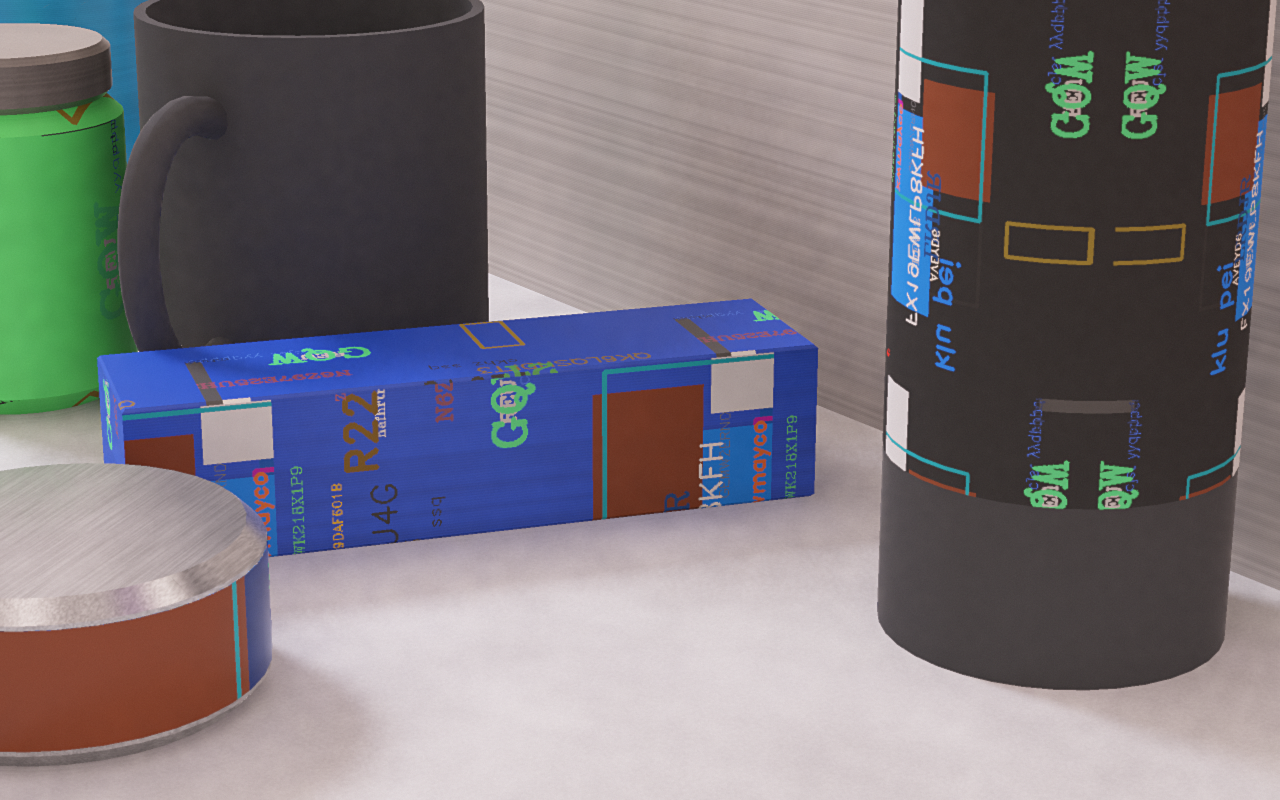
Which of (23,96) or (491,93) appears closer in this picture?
(23,96)

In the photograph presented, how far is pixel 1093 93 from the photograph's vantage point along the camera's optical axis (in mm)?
494

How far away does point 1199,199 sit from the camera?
506 millimetres

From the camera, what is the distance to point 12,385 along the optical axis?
0.693 m

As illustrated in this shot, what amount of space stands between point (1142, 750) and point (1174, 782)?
1.4 cm

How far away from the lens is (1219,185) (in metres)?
0.508

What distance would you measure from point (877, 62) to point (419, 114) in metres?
0.119

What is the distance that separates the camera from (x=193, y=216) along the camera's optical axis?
655 mm

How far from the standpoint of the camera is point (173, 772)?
0.495m

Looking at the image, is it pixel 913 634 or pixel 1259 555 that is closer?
pixel 913 634

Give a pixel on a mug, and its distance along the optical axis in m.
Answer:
(305, 170), 0.642 m

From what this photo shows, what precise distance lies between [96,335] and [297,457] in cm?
13.0

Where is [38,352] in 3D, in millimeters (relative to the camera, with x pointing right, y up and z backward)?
(-162, 13, -692)

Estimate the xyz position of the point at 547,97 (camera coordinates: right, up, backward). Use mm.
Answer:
(-29, 94, -796)

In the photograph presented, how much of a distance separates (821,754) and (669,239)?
28.0cm

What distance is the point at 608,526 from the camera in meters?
0.622

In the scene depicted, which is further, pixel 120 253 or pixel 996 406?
pixel 120 253

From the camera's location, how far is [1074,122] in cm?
49.6
